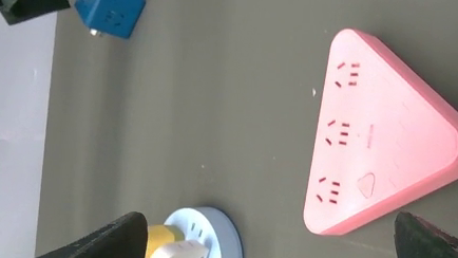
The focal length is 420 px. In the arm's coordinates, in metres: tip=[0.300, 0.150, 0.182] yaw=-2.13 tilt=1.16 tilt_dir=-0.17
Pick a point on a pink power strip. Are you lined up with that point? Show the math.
Pink power strip: at (392, 144)
Spot straight below the gripper: (438, 221)
Gap right in the image ≈ -0.010 m
Gap up in the image ≈ 0.047 m
Image right, in the arm's axes = (cos(yaw), sin(yaw)) = (cos(-2.13), sin(-2.13)) = (-0.531, -0.848)
Image up, in the arm's axes = (-sin(yaw), cos(yaw)) = (0.848, -0.531)
Move = gap right × image right + gap up × image up = -0.010 × (-0.531, -0.848) + 0.047 × (0.848, -0.531) = (0.045, -0.016) m
Goal = tip + move = (0.300, 0.150) + (0.045, -0.016) = (0.345, 0.134) m
Length of the move = √(0.045² + (-0.016)²) = 0.048 m
Lined up (within 0.02 m)? 0.048 ≥ 0.02, so no
